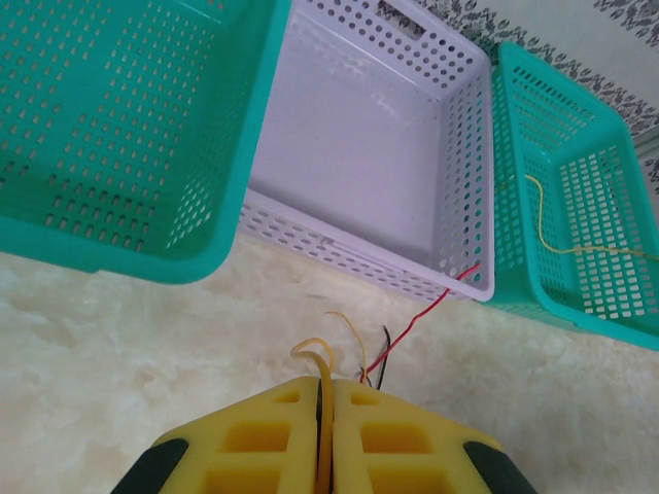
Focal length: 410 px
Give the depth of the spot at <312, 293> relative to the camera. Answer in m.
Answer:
I'd estimate 0.373 m.
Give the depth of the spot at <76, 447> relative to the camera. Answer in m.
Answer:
I'd estimate 0.256 m.
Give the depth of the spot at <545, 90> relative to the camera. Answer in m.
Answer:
I'd estimate 0.547 m.
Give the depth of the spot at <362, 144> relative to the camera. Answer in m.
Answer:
I'd estimate 0.464 m.
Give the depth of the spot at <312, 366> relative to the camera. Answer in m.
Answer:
I'd estimate 0.350 m.
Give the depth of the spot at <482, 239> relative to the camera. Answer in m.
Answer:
I'd estimate 0.394 m.
